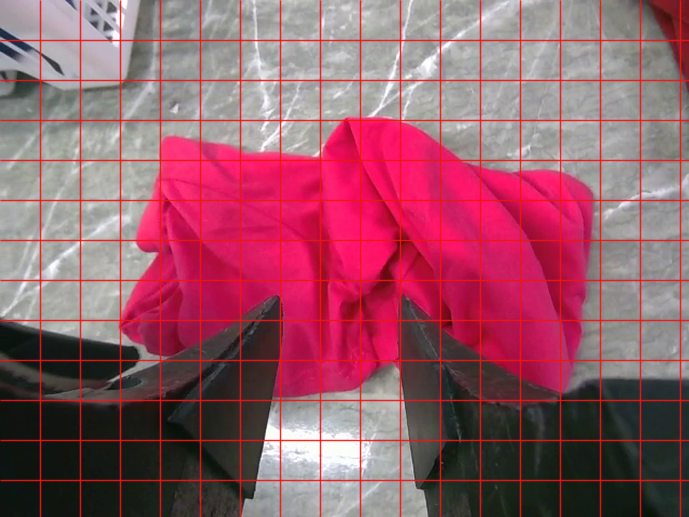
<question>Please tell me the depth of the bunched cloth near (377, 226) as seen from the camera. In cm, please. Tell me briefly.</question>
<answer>Approximately 28.0 cm.</answer>
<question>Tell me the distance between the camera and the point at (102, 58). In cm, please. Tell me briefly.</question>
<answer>36.7 cm or so.</answer>
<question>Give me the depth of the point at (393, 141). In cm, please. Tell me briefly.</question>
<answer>Close to 27.3 cm.</answer>
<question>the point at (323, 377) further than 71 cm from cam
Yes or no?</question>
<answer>no</answer>
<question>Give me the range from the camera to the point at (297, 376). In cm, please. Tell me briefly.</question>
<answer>Maybe 29.6 cm.</answer>
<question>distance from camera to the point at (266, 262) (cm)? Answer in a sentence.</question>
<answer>It's roughly 30.4 cm from the lens.</answer>
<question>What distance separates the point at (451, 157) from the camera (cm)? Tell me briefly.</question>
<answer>Roughly 26.7 cm from the viewpoint.</answer>
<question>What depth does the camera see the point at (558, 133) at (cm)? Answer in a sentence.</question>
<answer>It's 30.5 cm away.</answer>
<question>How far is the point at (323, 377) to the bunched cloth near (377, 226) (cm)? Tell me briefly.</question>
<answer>Straight line: 11.0 cm.</answer>
